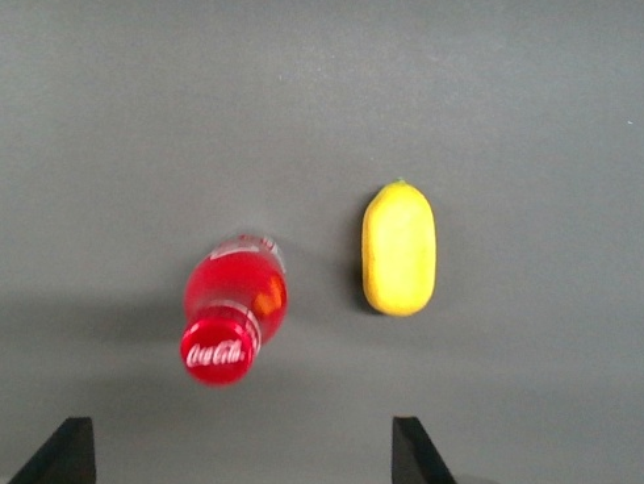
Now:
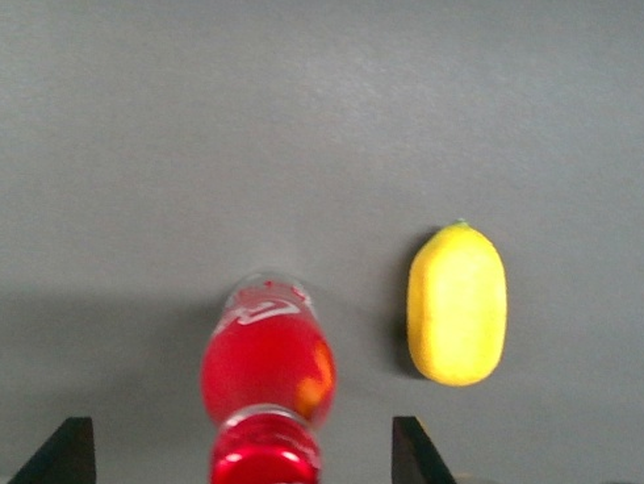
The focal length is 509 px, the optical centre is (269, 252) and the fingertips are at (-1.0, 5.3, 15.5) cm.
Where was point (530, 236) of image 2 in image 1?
[463, 190]
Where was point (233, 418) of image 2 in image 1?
[200, 309]
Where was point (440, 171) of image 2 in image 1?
[385, 139]
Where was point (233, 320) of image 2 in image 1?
[206, 258]
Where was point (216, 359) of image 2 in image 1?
[193, 283]
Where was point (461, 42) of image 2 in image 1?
[397, 29]
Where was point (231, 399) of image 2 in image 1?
[200, 303]
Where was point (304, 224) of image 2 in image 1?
[272, 189]
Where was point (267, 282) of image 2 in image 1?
[241, 235]
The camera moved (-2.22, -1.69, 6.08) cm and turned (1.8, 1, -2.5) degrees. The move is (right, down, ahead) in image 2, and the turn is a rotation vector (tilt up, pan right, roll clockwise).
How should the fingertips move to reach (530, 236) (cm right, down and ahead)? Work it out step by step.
In image 1: (463, 190)
Lens distortion: small
Corrected for the turn = (463, 190) rotated by (-1.8, -1, 2.5) degrees = (454, 215)
Disparity in x = 454 - 530 = -76 px
Pixels from centre = 454 - 269 = 185 px
Depth = (focal length * move right - pixels from centre * move ahead) / disparity = (509 * (-2.22) - 185 * 6.08) / (-76) = (-1129.98 - 1124.8) / (-76) = -2254.78 / (-76) = 29.7 cm
Right of the camera = (x - centre x) * depth / focal length = (530 - 269) * 29.7 / 509 = 15.2 cm
Down from the camera = (y - centre y) * depth / focal length = (236 - 252) * 29.7 / 509 = -0.9 cm
Offset = (right, down, depth) - fingertips = (15.2, -0.9, 29.7) - (-1.0, 5.3, 15.5) = (16.2, -6.2, 14.2) cm
Between the fingers? no
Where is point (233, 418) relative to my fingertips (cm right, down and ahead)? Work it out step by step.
In image 1: (200, 309)
Lens distortion: small
Corrected for the turn = (200, 309) rotated by (-1.8, -1, 2.5) degrees = (188, 322)
Disparity in y = 322 - 418 = -96 px
Pixels from centre = 322 - 252 = 70 px
Depth = (focal length * move down - pixels from centre * move ahead) / disparity = (509 * (-1.69) - 70 * 6.08) / (-96) = (-860.21 - 425.6) / (-96) = -1285.81 / (-96) = 13.4 cm
Right of the camera = (x - centre x) * depth / focal length = (233 - 269) * 13.4 / 509 = -0.9 cm
Down from the camera = (y - centre y) * depth / focal length = (418 - 252) * 13.4 / 509 = 4.4 cm
Offset = (right, down, depth) - fingertips = (-0.9, 4.4, 13.4) - (-1.0, 5.3, 15.5) = (0.1, -0.9, -2.1) cm
Between the fingers? maybe
